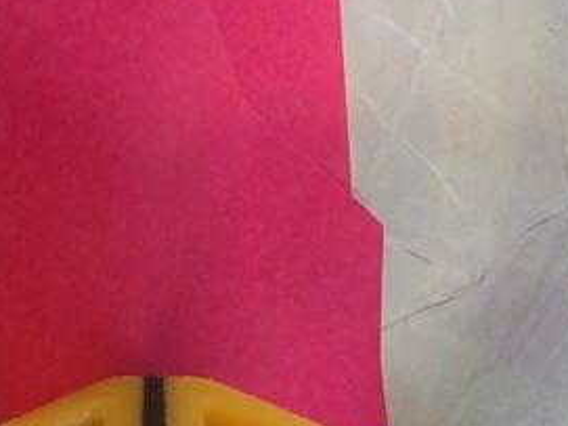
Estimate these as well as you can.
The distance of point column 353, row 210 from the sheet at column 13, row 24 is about 0.06m.
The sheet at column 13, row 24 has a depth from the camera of 0.07m.
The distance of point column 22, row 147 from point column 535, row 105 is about 0.09m.
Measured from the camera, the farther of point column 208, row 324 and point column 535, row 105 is point column 535, row 105.
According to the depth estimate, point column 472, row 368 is 0.15m from the camera.
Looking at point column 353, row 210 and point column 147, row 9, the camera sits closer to point column 147, row 9.
